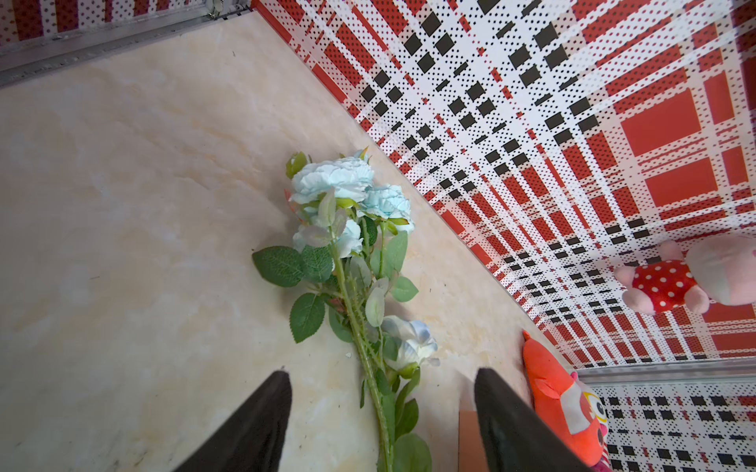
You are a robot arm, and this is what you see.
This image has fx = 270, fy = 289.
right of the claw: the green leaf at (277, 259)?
No
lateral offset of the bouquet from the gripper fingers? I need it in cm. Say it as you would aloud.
Left: four centimetres
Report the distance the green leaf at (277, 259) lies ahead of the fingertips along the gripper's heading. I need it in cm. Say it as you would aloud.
Fifteen centimetres
